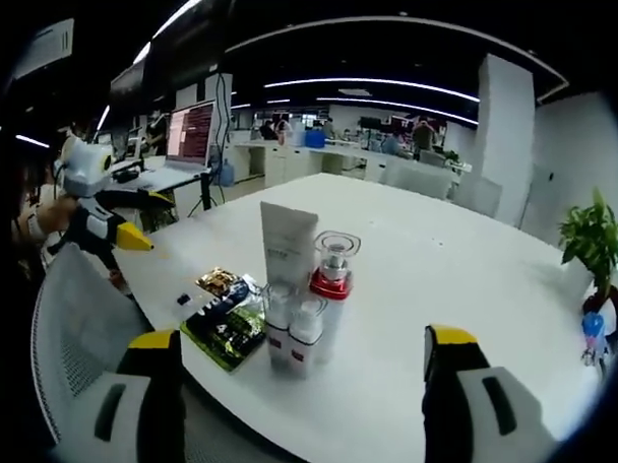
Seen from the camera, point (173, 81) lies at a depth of 45.6 cm.
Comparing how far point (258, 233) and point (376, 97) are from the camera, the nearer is point (258, 233).
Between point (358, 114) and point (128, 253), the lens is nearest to point (128, 253).
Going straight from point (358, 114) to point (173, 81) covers 542.5 cm.
